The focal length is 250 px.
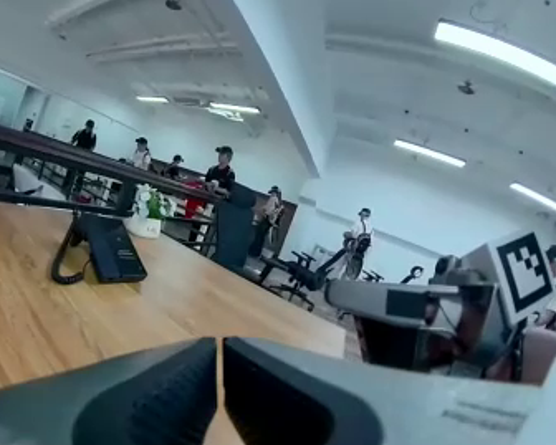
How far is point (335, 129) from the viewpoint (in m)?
5.740

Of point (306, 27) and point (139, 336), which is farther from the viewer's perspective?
point (306, 27)

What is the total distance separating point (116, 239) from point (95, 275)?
0.346 feet

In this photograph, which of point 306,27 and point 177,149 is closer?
point 306,27

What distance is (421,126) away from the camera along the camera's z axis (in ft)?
15.244

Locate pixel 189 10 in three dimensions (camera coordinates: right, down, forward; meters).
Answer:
(-1.078, -3.039, 2.709)

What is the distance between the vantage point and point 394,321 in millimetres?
162

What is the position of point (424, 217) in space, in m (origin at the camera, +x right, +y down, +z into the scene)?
(3.224, -0.083, 5.412)

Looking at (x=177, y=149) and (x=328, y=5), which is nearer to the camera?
(x=328, y=5)

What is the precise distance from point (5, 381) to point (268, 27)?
240.9 cm

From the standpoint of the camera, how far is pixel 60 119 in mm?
4361

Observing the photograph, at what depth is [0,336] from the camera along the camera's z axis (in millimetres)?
179

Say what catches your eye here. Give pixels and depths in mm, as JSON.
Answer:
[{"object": "telephone", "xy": [111, 248], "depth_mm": 483}]

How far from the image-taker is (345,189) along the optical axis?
19.114 ft

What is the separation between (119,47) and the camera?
4.048 metres

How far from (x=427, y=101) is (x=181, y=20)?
434.6 centimetres

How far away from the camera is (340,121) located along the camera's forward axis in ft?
17.739

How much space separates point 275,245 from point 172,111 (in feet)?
14.342
